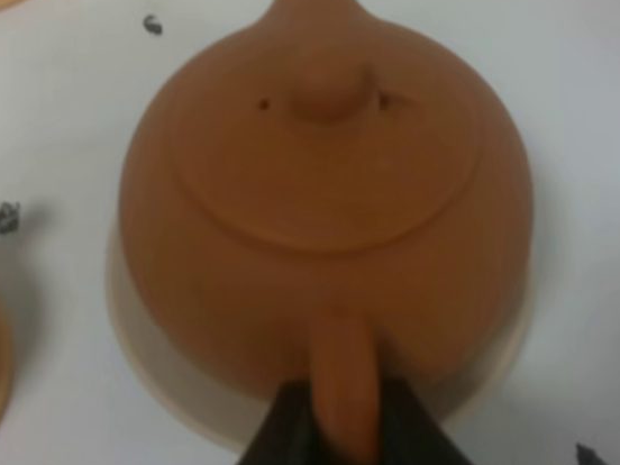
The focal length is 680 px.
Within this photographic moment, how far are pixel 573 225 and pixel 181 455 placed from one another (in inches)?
4.74

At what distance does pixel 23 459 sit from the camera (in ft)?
0.542

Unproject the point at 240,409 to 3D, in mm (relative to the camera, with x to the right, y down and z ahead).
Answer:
(-17, 43, 167)

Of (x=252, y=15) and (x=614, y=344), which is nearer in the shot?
(x=614, y=344)

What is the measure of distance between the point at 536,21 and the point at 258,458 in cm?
18.4

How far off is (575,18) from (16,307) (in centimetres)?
19.1

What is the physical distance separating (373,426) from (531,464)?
0.082 meters

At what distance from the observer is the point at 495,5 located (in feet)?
0.747

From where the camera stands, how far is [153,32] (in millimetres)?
225

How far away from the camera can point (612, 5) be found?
0.227 meters

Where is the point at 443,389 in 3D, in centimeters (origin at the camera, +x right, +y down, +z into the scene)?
(3.2, 3.8, 16.7)

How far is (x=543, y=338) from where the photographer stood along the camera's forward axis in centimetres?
17.6

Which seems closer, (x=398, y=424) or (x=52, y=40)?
(x=398, y=424)

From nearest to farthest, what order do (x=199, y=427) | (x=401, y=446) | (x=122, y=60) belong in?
(x=401, y=446), (x=199, y=427), (x=122, y=60)

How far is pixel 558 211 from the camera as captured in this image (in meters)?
0.192

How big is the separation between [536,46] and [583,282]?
0.081 metres

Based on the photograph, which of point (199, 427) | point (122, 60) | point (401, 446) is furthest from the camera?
point (122, 60)

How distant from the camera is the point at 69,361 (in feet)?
0.578

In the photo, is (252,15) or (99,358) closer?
(99,358)

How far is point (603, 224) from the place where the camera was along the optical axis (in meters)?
0.190

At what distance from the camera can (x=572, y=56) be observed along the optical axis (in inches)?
8.56

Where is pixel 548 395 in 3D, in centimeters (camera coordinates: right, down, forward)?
(5.9, 4.0, 16.9)

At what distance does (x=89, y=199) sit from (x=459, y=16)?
0.131 metres
